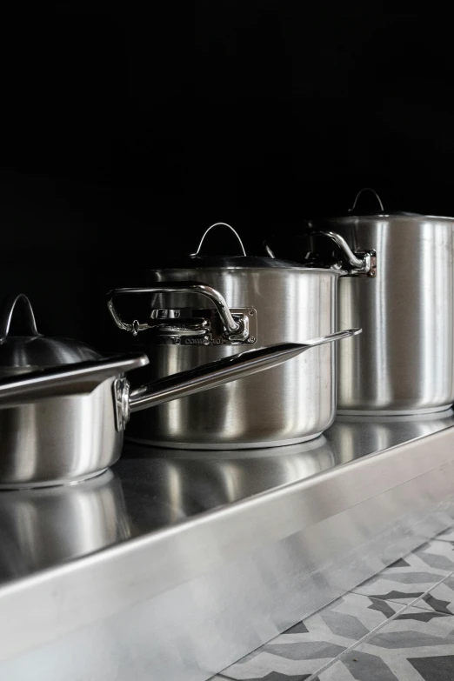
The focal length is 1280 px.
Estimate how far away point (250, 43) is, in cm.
163.3
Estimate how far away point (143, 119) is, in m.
1.621
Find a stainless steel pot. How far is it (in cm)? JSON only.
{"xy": [224, 330], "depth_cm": 135.4}
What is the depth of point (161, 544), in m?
1.102
